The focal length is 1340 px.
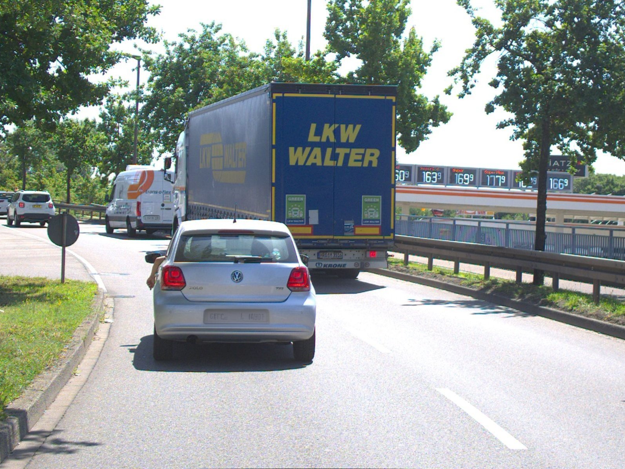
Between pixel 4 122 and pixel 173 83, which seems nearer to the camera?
pixel 4 122

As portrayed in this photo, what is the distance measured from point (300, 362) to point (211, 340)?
1167mm

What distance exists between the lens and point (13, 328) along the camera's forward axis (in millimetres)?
15384

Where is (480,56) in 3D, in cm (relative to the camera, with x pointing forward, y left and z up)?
(2483, -311, 327)

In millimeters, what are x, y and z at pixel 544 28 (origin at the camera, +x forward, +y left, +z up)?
(24193, -4195, 3688)

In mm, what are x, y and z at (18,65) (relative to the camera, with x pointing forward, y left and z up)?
(21183, 4670, 2658)

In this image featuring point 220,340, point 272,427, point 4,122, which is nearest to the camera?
point 272,427

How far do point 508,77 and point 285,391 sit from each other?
13.9 meters

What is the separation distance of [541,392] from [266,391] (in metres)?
2.41

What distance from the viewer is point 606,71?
23.5 meters

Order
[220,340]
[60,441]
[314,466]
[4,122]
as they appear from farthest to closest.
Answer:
[4,122], [220,340], [60,441], [314,466]

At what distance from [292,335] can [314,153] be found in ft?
44.2

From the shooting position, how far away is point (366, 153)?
2641 cm

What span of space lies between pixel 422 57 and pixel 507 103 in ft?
37.5

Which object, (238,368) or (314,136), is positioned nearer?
(238,368)

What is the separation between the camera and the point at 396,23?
3459 cm

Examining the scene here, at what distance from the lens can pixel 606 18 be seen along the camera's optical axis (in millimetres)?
23391

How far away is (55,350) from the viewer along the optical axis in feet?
41.9

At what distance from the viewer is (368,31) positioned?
1415 inches

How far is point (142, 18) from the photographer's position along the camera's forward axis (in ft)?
77.0

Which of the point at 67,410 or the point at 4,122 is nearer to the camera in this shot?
the point at 67,410

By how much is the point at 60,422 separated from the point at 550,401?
4.04 meters

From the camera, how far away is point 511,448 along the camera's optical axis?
29.4 ft
